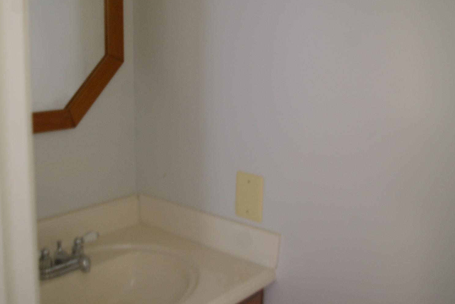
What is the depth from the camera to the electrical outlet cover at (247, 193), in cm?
127.4
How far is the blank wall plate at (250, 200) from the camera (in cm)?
127.4
